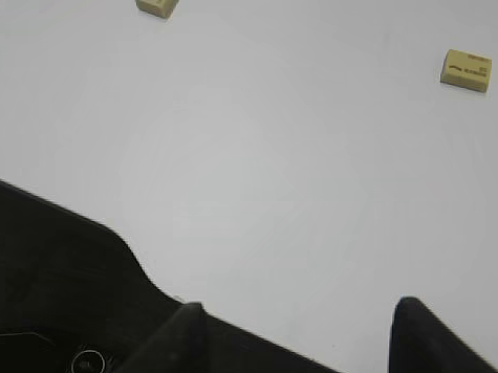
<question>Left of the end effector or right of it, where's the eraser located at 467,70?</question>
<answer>Looks like right.</answer>
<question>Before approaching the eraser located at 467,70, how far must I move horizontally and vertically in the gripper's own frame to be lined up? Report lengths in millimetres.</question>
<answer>Go 119 millimetres to the right and 27 millimetres up.</answer>
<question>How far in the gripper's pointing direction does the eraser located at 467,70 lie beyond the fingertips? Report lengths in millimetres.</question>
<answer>Close to 272 millimetres.</answer>
